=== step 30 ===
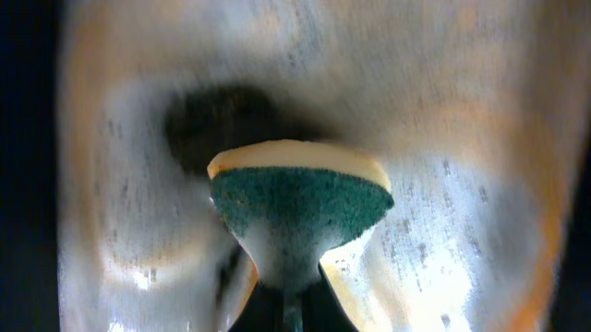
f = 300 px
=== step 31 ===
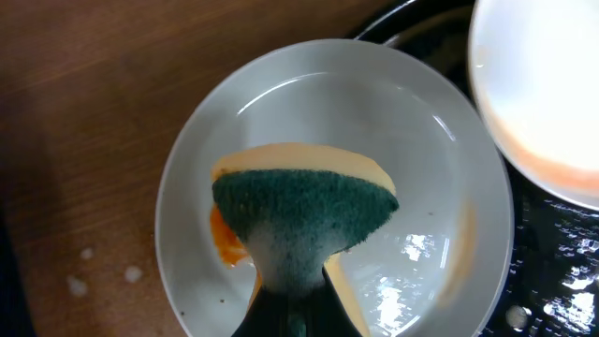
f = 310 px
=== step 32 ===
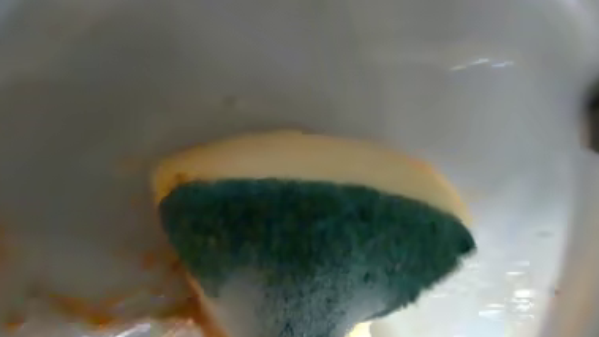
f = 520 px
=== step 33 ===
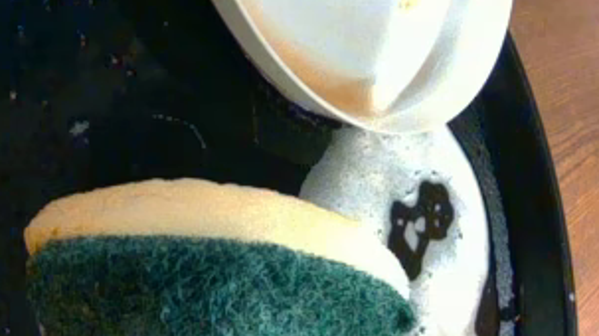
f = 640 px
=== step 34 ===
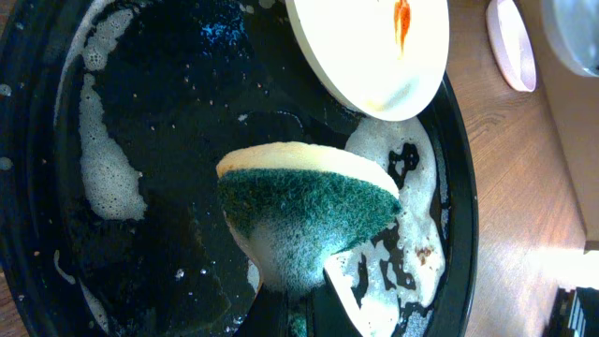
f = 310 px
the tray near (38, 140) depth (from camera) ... 4.4 inches
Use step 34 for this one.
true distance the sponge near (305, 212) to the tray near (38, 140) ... 4.2 inches
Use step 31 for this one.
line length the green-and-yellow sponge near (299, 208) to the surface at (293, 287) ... 0.8 inches
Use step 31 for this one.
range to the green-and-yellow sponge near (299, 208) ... 2.8 inches
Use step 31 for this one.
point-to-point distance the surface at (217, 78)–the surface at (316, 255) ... 6.3 inches
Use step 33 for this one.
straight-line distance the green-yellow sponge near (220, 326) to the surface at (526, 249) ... 11.7 inches
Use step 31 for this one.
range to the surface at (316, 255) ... 3.0 inches
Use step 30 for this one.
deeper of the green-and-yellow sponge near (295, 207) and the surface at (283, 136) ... the surface at (283, 136)
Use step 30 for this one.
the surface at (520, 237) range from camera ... 4.0 inches
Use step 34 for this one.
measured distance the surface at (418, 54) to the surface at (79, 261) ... 12.1 inches
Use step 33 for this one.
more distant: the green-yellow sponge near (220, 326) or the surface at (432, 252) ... the surface at (432, 252)
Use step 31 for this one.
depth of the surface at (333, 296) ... 2.7 inches
